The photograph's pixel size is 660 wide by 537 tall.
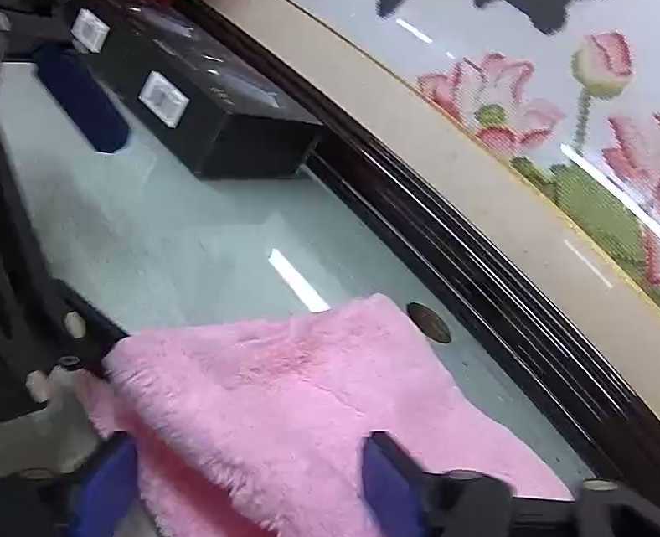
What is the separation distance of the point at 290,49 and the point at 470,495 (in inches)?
18.45

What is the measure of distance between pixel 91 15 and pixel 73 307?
333 millimetres

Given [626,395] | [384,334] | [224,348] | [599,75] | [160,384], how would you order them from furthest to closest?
[599,75]
[626,395]
[384,334]
[224,348]
[160,384]

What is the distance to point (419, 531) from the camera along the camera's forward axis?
0.095 metres

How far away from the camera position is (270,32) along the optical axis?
1.686ft

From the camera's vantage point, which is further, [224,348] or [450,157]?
[450,157]

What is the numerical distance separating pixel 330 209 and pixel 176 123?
128 mm

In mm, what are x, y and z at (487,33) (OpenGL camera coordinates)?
(118, 172, -426)

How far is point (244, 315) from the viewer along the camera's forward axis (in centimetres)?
28.3

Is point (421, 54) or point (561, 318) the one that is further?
point (421, 54)

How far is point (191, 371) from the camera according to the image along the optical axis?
183 mm

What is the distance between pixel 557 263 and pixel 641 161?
0.089m

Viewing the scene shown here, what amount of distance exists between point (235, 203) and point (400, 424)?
0.188 m

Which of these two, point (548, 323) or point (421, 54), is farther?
point (421, 54)

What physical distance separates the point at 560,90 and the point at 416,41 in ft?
0.386

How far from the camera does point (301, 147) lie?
424 mm

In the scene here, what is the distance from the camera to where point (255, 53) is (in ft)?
1.667

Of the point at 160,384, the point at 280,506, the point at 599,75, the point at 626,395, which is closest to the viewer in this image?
the point at 280,506

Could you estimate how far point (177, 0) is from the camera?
55.7 cm

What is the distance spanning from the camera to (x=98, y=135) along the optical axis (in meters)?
0.239

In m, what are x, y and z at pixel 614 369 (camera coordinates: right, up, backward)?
(0.177, -0.059, -0.355)

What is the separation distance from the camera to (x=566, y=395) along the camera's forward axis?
0.365 m

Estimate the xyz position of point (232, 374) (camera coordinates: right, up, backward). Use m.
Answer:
(-0.032, -0.035, -0.204)
